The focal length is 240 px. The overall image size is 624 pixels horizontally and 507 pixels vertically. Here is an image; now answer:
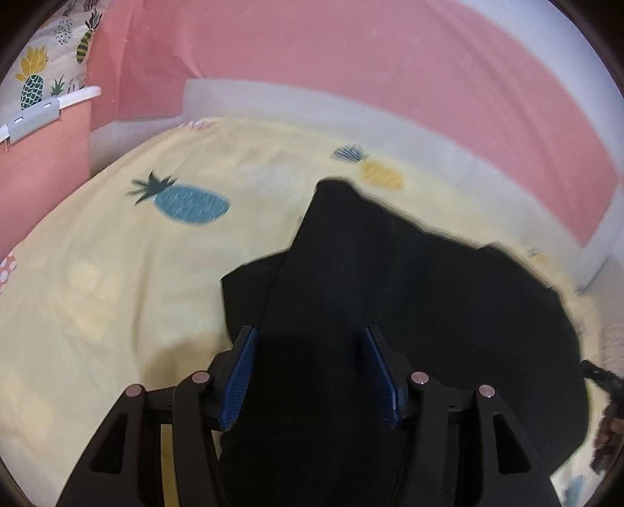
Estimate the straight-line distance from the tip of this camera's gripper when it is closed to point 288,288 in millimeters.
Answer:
30

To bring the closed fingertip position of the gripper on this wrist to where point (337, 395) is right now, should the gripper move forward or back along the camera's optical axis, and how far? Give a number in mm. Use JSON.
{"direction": "back", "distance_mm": 23}

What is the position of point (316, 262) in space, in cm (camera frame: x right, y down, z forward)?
(0.5, -0.3, 16.1)

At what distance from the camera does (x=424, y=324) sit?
157mm

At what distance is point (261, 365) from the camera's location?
11.7 centimetres

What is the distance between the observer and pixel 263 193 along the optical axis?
1.115 feet

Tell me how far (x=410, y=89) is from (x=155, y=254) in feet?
2.155

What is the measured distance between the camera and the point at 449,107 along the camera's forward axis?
450mm

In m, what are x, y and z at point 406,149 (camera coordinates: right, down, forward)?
(0.269, -0.323, 0.559)

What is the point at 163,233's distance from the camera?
231mm

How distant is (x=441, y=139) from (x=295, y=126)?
1.331ft

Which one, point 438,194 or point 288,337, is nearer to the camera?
point 288,337

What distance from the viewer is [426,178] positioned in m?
0.565

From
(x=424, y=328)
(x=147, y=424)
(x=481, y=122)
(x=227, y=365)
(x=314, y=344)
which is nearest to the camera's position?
(x=147, y=424)

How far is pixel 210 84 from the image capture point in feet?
1.652

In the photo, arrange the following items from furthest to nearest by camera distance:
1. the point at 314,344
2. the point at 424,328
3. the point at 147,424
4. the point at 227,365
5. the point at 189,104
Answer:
the point at 189,104 → the point at 424,328 → the point at 314,344 → the point at 227,365 → the point at 147,424

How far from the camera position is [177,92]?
1.700ft

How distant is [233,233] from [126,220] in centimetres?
14.1

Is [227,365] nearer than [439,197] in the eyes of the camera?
Yes

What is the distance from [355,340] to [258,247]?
167mm

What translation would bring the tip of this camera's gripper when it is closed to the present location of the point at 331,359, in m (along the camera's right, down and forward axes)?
(0.012, 0.014, -0.011)

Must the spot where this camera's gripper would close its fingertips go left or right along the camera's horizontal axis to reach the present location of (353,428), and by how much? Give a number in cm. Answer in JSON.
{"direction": "right", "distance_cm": 2.3}

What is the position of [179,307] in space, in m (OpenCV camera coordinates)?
(-0.109, 0.034, 0.180)

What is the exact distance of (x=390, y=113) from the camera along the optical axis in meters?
0.505

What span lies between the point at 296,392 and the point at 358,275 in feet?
0.290

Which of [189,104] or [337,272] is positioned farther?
[189,104]

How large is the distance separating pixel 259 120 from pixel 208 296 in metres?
0.568
